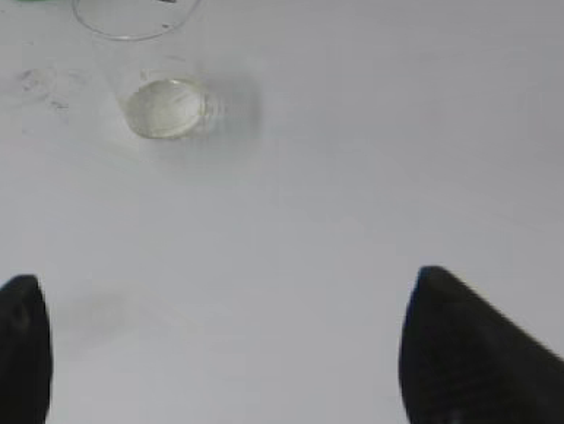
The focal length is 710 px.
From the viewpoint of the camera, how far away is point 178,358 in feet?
1.184

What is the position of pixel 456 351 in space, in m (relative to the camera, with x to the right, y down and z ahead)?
(0.024, 0.019, 0.103)

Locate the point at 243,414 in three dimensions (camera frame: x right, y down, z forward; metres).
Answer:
(-0.019, 0.096, 0.345)

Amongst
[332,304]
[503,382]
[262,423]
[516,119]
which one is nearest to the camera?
[503,382]

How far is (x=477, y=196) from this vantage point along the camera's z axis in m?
0.413

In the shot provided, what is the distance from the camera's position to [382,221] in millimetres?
405

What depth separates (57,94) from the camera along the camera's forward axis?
46.5 cm

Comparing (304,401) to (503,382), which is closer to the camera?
(503,382)

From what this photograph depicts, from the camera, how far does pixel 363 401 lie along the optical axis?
1.142 feet

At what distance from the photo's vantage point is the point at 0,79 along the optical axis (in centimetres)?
47.4

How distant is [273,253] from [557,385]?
1.010 feet

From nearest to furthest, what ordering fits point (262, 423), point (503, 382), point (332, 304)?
point (503, 382)
point (262, 423)
point (332, 304)

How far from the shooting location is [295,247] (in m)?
0.396

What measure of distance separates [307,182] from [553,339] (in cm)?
15.2

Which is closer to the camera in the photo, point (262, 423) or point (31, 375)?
point (31, 375)

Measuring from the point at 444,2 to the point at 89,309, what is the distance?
321mm

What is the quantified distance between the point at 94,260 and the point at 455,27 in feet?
0.942

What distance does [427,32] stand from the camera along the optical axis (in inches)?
19.30

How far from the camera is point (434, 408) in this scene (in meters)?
0.112

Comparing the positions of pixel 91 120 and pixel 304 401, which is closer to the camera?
pixel 304 401

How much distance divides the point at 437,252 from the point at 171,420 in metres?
0.164

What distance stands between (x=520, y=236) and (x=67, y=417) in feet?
0.828

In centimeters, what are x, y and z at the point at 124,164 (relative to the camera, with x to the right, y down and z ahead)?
(-9.6, -2.9, 43.1)
